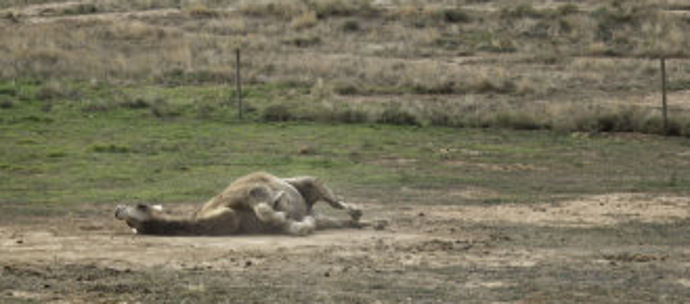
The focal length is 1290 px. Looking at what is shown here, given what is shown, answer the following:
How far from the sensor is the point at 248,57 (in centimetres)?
4348

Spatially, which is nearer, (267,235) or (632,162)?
(267,235)

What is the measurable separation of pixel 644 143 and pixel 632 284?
1592cm

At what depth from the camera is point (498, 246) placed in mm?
14516

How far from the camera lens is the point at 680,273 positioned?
1267 cm

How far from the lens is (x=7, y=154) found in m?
25.2

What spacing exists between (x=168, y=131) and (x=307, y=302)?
18572 millimetres

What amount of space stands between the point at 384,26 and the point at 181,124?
20.2m

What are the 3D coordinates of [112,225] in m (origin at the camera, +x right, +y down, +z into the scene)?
(-2.99, 0.94, 16.47)

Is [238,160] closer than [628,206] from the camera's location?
No

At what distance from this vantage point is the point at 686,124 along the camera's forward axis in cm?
2883

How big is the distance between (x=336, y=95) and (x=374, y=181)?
15.5 metres

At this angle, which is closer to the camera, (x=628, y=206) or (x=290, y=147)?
(x=628, y=206)

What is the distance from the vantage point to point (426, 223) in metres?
16.7

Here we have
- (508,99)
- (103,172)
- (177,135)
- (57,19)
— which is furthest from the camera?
(57,19)

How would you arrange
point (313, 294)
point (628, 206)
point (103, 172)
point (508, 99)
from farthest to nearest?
point (508, 99)
point (103, 172)
point (628, 206)
point (313, 294)

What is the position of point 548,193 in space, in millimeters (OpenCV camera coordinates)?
(3166, 653, 20090)

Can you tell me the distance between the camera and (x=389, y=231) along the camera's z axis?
15710mm

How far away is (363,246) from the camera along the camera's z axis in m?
14.4

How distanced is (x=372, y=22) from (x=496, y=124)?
20.8 metres

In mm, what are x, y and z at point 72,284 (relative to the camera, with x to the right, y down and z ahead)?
(-2578, 1250, 12117)

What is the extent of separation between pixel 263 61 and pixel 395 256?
29.4 meters

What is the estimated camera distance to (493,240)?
1500 centimetres
